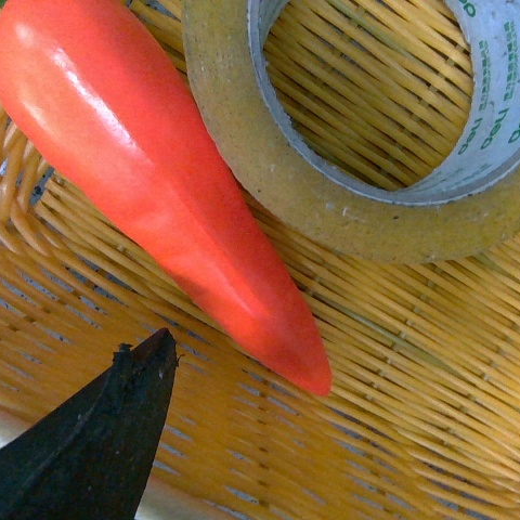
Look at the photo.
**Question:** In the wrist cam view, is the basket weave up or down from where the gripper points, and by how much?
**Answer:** 0.073 m down

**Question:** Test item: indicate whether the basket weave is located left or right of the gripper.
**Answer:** Right

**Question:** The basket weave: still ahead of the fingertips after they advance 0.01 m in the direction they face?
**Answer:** Yes

